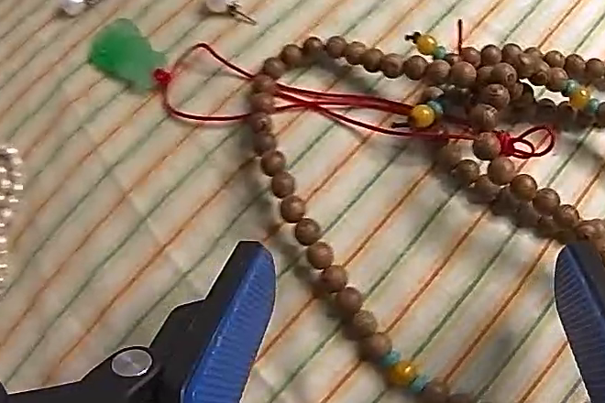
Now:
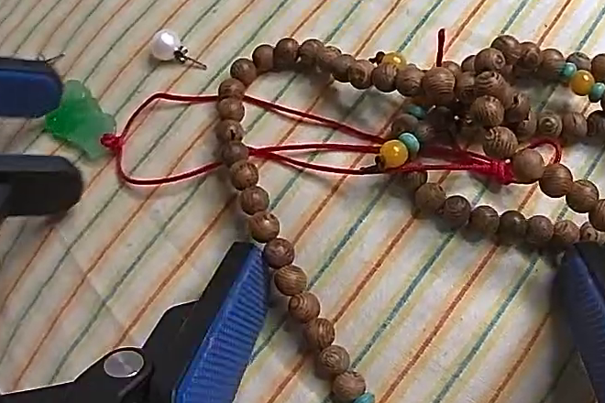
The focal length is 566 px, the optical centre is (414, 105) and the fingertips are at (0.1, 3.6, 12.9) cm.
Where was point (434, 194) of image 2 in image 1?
[451, 153]
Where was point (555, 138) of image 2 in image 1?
[549, 124]
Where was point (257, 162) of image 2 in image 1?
[286, 122]
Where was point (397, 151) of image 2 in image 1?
[425, 113]
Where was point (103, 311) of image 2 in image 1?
[141, 228]
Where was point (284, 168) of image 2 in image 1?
[322, 117]
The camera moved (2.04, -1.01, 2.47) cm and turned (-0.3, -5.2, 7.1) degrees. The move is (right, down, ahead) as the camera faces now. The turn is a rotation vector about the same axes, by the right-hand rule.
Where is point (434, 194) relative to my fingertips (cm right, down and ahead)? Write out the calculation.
Same point in image 1: (451, 153)
Lens distortion: small
Corrected for the turn = (451, 153) rotated by (0.3, 5.2, -7.1) degrees = (508, 142)
Disparity in x = 508 - 434 = 74 px
Pixels from centre = 508 - 414 = 94 px
Depth = (focal length * move right - pixels from centre * move ahead) / disparity = (566 * 2.04 - 94 * 2.47) / 74 = (1154.64 - 232.18) / 74 = 922.46 / 74 = 12.5 cm
Right of the camera = (x - centre x) * depth / focal length = (434 - 414) * 12.5 / 566 = 0.4 cm
Down from the camera = (y - centre y) * depth / focal length = (194 - 105) * 12.5 / 566 = 2.0 cm
From the fingertips = (right, down, depth) - fingertips = (0.4, 2.0, 12.5) - (0.1, 3.6, 12.9) = (0.3, -1.6, -0.4) cm
Between the fingers? maybe
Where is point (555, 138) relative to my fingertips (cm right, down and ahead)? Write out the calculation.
Same point in image 1: (549, 124)
Lens distortion: small
Corrected for the turn = (549, 124) rotated by (0.3, 5.2, -7.1) degrees = (606, 101)
Disparity in x = 606 - 555 = 51 px
Pixels from centre = 606 - 414 = 192 px
Depth = (focal length * move right - pixels from centre * move ahead) / disparity = (566 * 2.04 - 192 * 2.47) / 51 = (1154.64 - 474.24) / 51 = 680.4 / 51 = 13.3 cm
Right of the camera = (x - centre x) * depth / focal length = (555 - 414) * 13.3 / 566 = 3.3 cm
Down from the camera = (y - centre y) * depth / focal length = (138 - 105) * 13.3 / 566 = 0.8 cm
From the fingertips = (right, down, depth) - fingertips = (3.3, 0.8, 13.3) - (0.1, 3.6, 12.9) = (3.2, -2.8, 0.4) cm
Between the fingers? no
